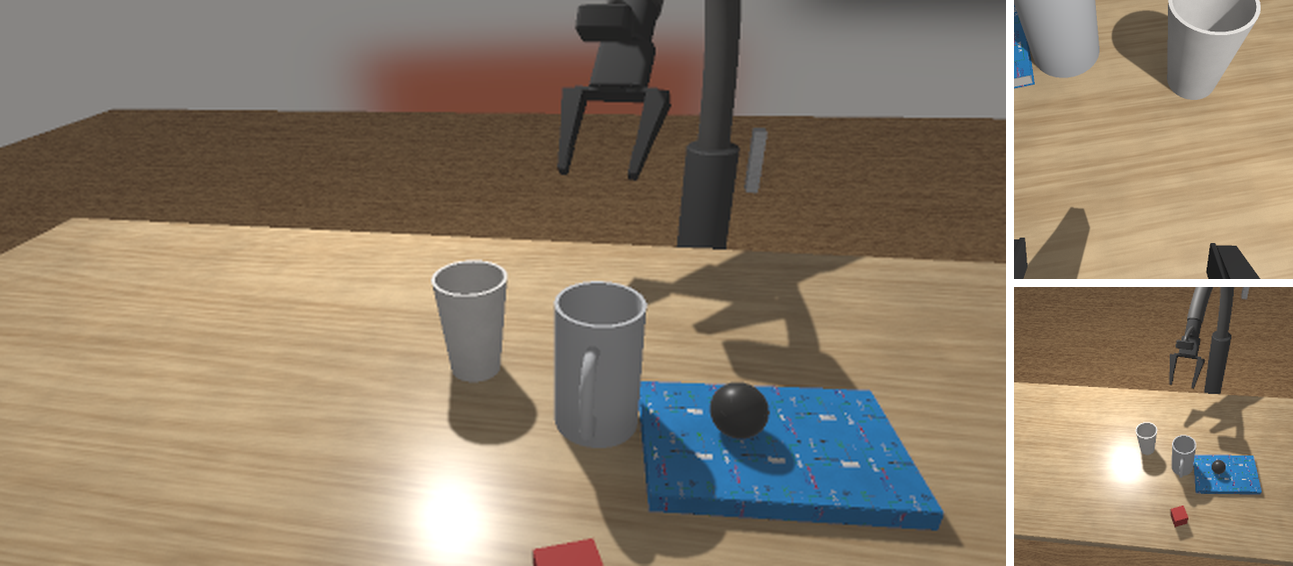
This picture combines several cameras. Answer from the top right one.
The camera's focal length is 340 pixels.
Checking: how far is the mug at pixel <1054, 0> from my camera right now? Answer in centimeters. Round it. From the lens, the mug at pixel <1054, 0> is about 24 centimeters away.
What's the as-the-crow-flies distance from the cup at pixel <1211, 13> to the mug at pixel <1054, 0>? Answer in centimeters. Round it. The direct distance between the cup at pixel <1211, 13> and the mug at pixel <1054, 0> works out to 13 centimeters.
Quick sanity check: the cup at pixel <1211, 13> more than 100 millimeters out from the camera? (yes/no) yes
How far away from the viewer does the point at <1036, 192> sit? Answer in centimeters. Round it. The point at <1036, 192> appears at a camera distance of 27 centimeters.
